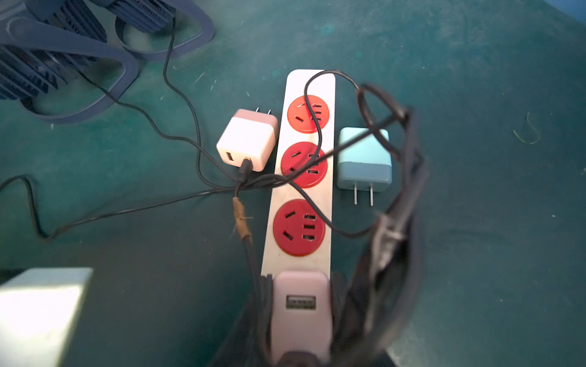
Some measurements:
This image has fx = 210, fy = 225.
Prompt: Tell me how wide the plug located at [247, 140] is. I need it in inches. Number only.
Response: 2

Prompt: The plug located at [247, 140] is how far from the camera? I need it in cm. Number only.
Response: 18

